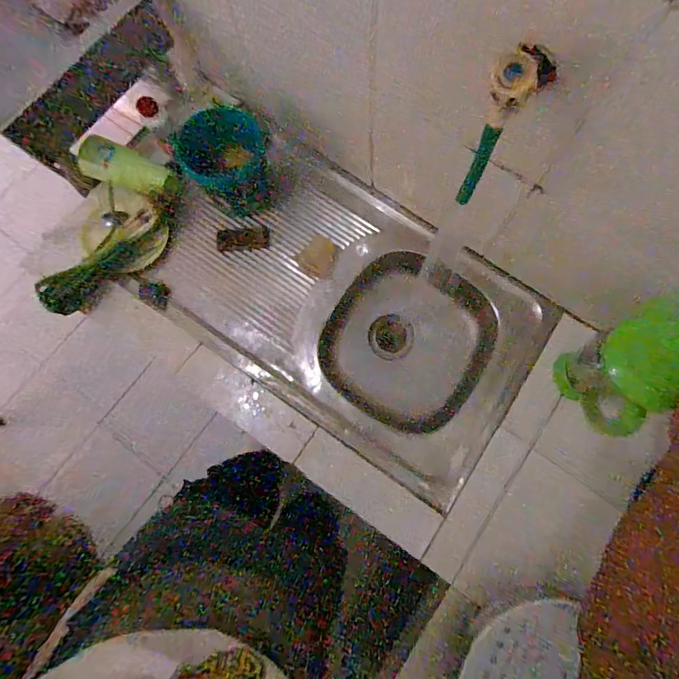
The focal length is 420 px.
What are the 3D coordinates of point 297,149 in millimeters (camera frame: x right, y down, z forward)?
(-86, -398, 864)

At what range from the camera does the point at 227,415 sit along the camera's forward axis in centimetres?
89.8

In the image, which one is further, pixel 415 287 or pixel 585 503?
pixel 415 287

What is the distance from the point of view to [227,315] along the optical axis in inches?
35.42

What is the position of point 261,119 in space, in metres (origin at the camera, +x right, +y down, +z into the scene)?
(-0.157, -0.446, 0.839)

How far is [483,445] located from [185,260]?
0.707 meters

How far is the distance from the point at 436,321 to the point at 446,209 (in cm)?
24.5

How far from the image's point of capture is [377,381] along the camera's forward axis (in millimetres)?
911

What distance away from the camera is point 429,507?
819mm

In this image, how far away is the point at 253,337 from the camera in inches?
35.65

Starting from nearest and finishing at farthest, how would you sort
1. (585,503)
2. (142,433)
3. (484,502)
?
(585,503) < (484,502) < (142,433)

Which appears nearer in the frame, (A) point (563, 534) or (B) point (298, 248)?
(A) point (563, 534)

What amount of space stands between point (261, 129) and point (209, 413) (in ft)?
1.911

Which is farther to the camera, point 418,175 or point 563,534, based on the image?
point 418,175

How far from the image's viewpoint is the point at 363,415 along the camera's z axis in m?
0.890

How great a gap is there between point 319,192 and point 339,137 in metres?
0.120

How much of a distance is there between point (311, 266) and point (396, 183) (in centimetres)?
25.4

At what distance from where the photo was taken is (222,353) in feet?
2.970

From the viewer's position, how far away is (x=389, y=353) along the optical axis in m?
0.921

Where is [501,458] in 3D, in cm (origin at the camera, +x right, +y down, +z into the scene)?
(31.3, 22.9, 79.5)

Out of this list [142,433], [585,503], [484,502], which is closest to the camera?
[585,503]

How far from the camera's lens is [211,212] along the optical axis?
0.881 meters

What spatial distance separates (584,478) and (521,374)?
21.3 centimetres
